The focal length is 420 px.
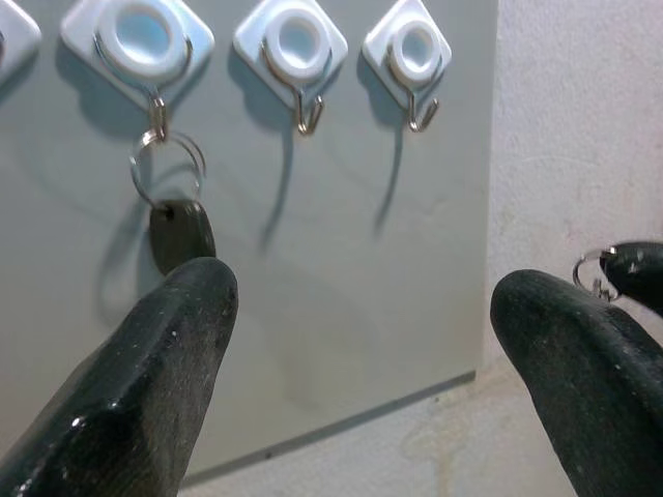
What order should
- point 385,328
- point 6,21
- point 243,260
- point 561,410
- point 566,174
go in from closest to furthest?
point 561,410, point 6,21, point 243,260, point 385,328, point 566,174

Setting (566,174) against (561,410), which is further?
(566,174)

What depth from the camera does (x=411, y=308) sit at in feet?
0.818

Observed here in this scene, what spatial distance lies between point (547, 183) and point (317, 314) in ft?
0.614

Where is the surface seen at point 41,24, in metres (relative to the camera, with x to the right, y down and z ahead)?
(-0.102, -0.076, 0.144)

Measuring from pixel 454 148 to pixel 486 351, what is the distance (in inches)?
5.63

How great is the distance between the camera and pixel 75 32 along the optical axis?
147 millimetres

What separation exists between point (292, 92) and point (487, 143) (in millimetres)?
127

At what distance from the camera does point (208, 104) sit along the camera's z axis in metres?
0.174

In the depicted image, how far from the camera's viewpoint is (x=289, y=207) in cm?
20.1

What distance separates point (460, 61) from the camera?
0.747 ft

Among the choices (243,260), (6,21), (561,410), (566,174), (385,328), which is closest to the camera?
(561,410)

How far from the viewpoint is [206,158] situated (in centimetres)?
17.8

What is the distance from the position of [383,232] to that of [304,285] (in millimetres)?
52

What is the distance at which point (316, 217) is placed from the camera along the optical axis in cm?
20.8

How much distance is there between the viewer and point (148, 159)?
0.168m

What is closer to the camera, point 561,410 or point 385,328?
point 561,410

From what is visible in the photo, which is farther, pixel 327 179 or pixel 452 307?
pixel 452 307

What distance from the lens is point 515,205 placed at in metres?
0.278

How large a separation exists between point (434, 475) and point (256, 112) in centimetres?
26.8

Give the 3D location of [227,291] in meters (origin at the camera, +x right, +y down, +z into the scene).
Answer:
(-0.025, 0.010, 0.094)

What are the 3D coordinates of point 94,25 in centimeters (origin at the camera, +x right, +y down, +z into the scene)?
(-8.7, -7.8, 14.8)

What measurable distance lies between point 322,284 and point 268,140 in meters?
0.077
